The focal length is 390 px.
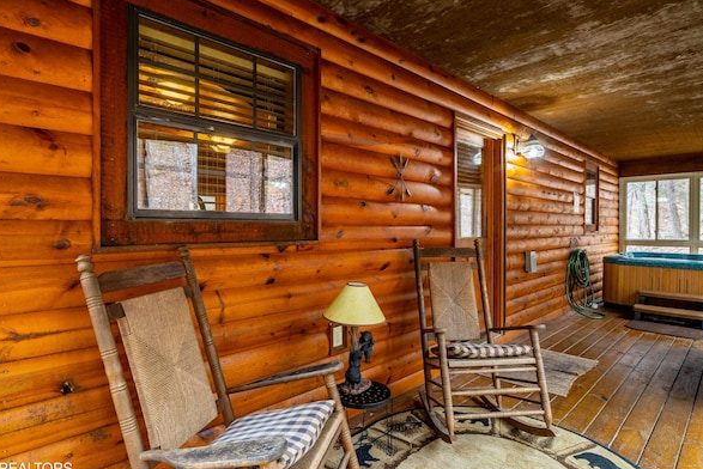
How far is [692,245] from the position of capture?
6.86m

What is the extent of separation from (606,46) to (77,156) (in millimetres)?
3309

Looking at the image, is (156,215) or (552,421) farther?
(552,421)

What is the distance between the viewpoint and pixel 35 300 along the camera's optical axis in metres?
1.37

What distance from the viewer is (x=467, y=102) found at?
11.8ft

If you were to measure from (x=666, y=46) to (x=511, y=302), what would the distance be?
2.58 metres

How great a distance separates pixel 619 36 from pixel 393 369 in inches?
108

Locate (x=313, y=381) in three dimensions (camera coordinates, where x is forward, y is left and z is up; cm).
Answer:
(229, 22, -85)

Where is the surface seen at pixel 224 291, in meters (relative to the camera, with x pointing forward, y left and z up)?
(1.89, 0.61, -0.27)

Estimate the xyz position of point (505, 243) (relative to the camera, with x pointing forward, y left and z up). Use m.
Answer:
(4.14, -1.61, -0.09)

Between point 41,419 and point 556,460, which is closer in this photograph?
point 41,419

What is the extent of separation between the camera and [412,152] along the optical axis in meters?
3.00

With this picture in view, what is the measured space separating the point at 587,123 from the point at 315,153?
422cm

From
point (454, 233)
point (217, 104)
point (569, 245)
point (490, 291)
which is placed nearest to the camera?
point (217, 104)

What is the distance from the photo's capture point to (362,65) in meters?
2.59

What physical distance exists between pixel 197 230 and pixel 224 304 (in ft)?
1.26

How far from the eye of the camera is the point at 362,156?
102 inches

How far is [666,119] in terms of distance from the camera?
15.6ft

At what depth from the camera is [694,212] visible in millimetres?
6788

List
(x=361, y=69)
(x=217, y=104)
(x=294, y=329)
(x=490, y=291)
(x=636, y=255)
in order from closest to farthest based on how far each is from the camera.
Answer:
(x=217, y=104) < (x=294, y=329) < (x=361, y=69) < (x=490, y=291) < (x=636, y=255)

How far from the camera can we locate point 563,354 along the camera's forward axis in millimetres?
3780

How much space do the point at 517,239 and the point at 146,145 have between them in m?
3.91

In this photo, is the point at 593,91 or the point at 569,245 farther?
the point at 569,245
